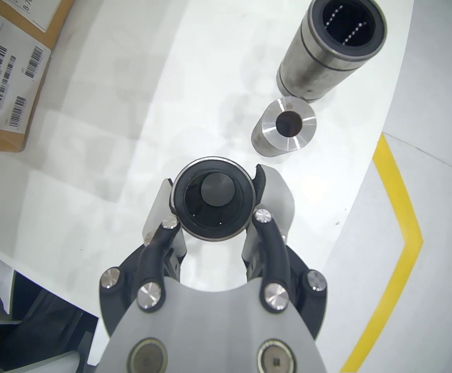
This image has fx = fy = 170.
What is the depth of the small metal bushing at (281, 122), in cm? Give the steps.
Actual span ≈ 3.7 cm
Opposite edges: (275, 100), (289, 151)
Span in the image = √((289 - 275)² + (151 - 100)²) = 53 px
Distance from the camera = focal length × actual span / span in the image = 170 × 3.7 / 53 = 11.9 cm
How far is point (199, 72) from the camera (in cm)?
16.6
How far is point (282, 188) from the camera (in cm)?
9.9
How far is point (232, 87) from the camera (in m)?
0.164
